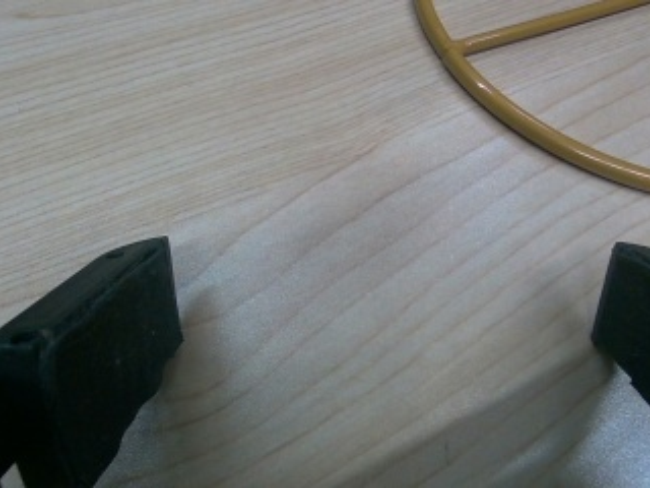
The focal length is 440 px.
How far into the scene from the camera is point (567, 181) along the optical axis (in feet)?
0.44

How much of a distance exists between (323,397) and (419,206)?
0.06 meters

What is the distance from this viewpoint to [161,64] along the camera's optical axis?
16.0 centimetres

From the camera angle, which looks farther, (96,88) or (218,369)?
(96,88)

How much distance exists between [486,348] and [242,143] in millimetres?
97

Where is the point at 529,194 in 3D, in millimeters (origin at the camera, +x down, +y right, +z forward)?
(-15, 64, 134)

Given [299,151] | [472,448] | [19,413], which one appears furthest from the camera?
[299,151]

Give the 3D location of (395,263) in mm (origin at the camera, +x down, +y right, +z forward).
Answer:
(6, 20, 125)

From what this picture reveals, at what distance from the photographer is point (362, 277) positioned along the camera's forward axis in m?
0.12

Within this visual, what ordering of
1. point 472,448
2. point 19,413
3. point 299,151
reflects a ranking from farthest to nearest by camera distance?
point 299,151
point 472,448
point 19,413

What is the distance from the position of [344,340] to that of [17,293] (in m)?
0.09

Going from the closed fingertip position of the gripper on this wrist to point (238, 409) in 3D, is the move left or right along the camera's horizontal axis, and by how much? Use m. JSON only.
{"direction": "left", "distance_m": 0.037}

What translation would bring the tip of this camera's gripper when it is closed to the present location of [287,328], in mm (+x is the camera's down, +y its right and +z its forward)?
(15, -25, 8)

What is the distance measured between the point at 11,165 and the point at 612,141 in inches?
7.64

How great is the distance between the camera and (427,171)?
0.14 m

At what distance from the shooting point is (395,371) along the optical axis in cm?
11.5

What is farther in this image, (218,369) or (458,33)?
(458,33)

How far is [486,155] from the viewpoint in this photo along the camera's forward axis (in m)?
0.14

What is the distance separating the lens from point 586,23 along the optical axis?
16.3 centimetres

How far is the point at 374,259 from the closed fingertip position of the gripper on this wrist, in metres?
0.01

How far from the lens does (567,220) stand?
0.13 m

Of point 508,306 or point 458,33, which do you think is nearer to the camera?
point 508,306

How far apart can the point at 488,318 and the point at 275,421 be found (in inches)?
2.49

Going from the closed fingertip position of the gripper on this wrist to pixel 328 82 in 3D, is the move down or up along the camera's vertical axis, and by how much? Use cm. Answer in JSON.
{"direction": "up", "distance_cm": 6.3}

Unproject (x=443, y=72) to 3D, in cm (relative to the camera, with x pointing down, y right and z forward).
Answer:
(-6.1, 4.3, 15.6)

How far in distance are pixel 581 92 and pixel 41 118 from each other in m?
0.18

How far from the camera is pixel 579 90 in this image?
148 mm
